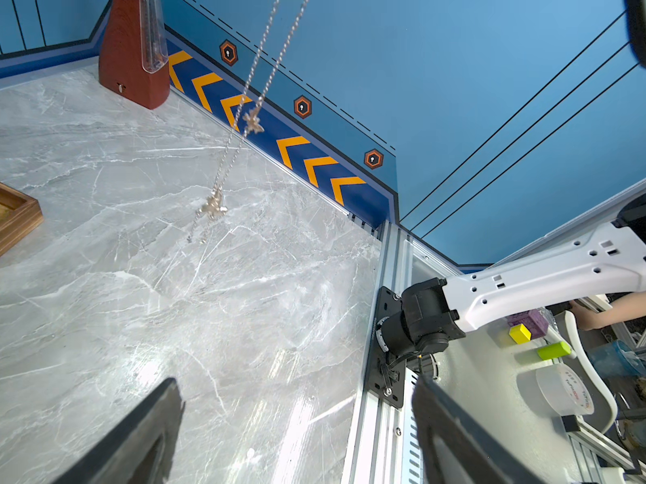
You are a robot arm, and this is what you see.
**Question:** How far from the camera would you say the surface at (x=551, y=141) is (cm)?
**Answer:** 53.4 centimetres

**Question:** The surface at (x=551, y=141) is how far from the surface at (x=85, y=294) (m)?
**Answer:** 0.772 metres

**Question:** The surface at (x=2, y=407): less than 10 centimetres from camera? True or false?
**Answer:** False

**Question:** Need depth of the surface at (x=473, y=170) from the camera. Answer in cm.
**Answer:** 59.7 centimetres

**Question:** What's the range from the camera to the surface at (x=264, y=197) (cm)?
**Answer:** 54.1 centimetres

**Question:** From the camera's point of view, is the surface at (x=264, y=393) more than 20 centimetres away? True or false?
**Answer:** True

